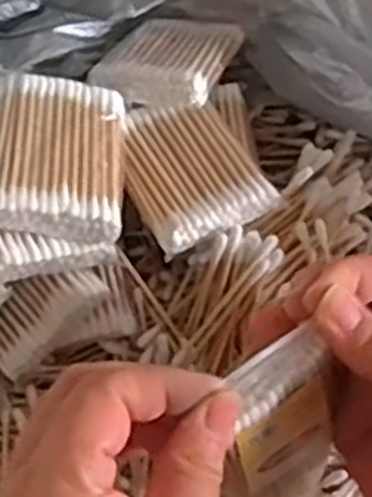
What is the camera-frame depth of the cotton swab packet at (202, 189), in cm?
40.1
